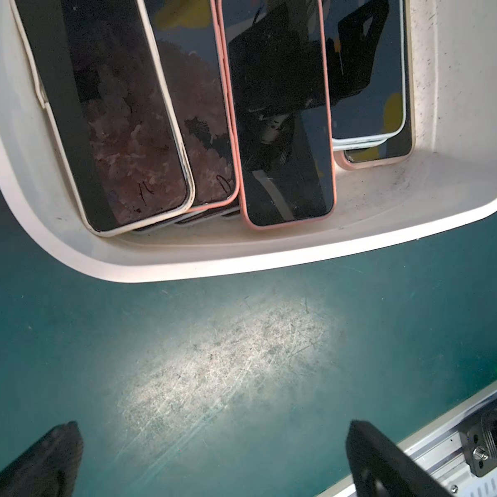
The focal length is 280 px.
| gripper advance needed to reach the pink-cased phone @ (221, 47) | 150 mm |
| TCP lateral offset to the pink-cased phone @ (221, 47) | 4 mm right |
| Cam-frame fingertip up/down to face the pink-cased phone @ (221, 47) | Up |
